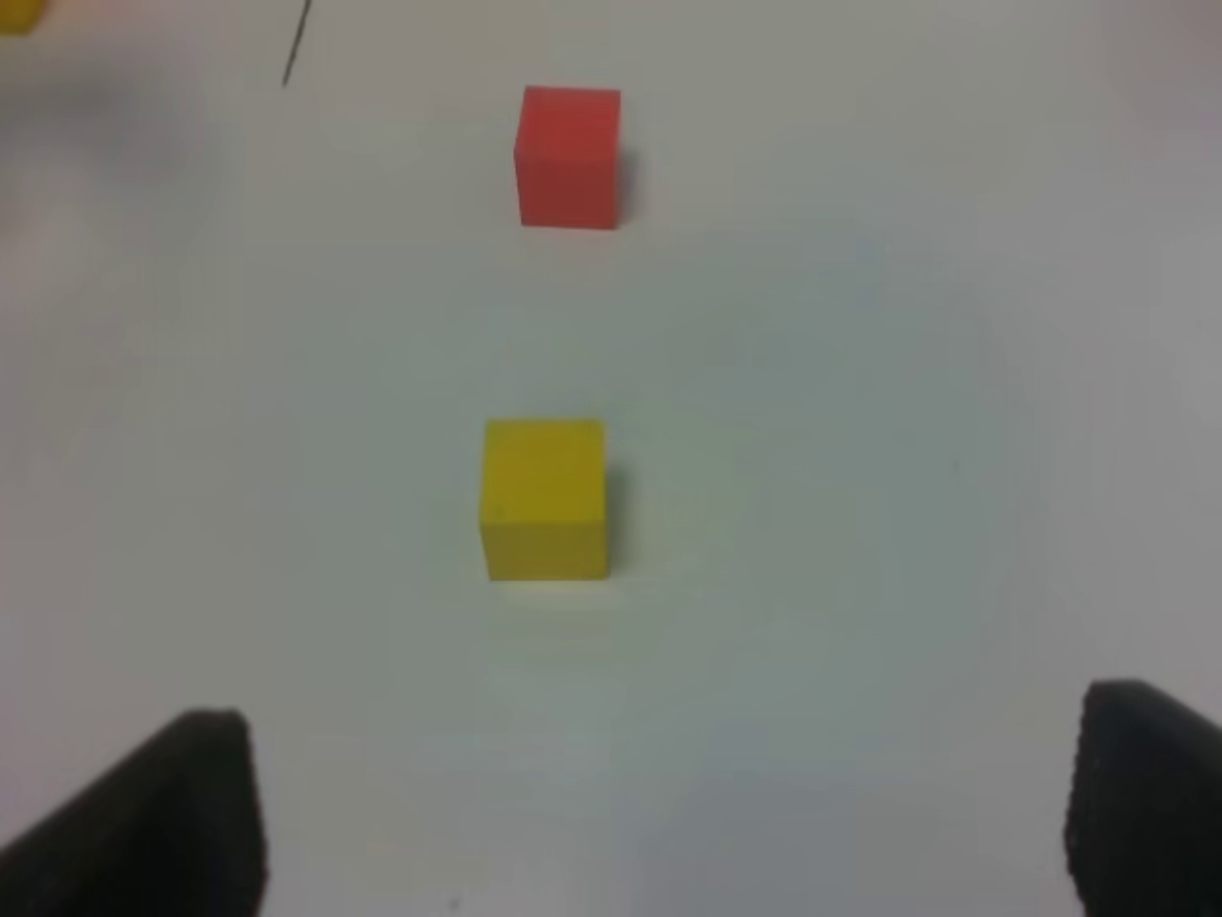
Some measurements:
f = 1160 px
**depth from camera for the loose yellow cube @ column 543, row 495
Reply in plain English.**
The loose yellow cube @ column 543, row 495 sits about 35.4 centimeters away.

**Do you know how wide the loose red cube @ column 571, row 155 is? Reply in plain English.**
That'd be about 4.1 centimeters.

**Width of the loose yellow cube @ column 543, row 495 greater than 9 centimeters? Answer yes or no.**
No.

